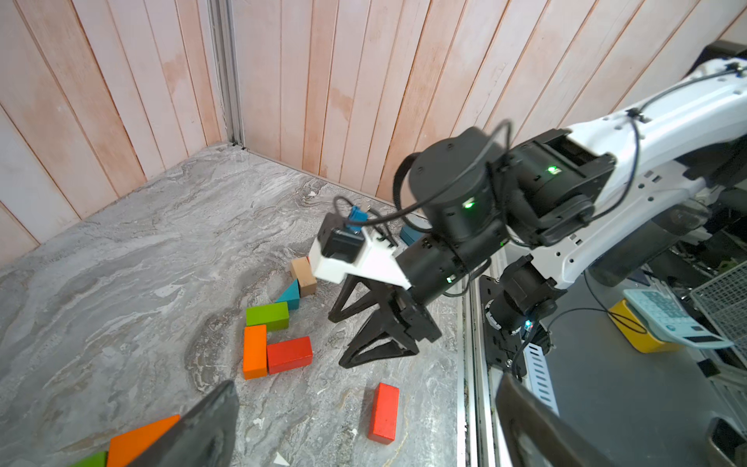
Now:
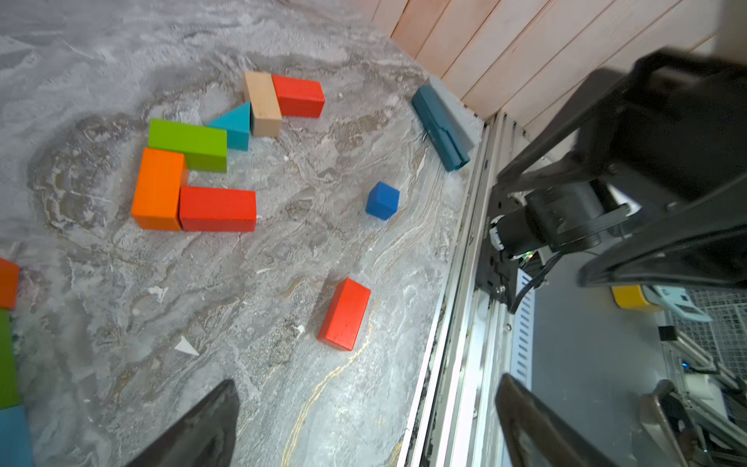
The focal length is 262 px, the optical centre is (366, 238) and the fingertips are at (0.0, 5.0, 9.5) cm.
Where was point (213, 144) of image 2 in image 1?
[280, 312]
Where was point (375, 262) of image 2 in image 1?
[399, 365]
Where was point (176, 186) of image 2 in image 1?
[264, 346]
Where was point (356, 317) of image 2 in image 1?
[392, 412]
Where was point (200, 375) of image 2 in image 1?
out of view
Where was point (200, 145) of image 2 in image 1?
[273, 315]
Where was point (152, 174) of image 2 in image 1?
[250, 342]
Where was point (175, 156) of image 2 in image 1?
[261, 327]
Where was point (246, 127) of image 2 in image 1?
[297, 294]
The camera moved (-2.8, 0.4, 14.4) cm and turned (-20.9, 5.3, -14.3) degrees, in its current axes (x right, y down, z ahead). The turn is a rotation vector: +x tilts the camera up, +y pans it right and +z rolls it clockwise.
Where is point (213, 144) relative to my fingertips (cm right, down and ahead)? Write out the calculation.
Same point in image 1: (280, 312)
Lens distortion: small, but non-square pixels can throw off triangulation
Depth by eye ≈ 24.6 cm
Right of the camera ≈ -14.5 cm
Down from the camera ≈ -8.3 cm
From the fingertips = (right, down, depth) - fingertips = (-14.5, -8.3, 24.6) - (0.0, 5.0, 9.5) = (-14.5, -13.3, 15.1) cm
Between the fingers? no
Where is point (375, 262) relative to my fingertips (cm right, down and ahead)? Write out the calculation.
Same point in image 1: (399, 365)
Lens distortion: small, but non-square pixels can throw off triangulation
Depth by eye ≈ 31.3 cm
Right of the camera = (x - centre x) · depth / focal length = (375 - 366) · 31.3 / 262 = 1.1 cm
Down from the camera = (y - centre y) · depth / focal length = (262 - 238) · 31.3 / 262 = 2.9 cm
From the fingertips = (right, down, depth) - fingertips = (1.1, 2.9, 31.3) - (0.0, 5.0, 9.5) = (1.1, -2.1, 21.8) cm
Between the fingers? no
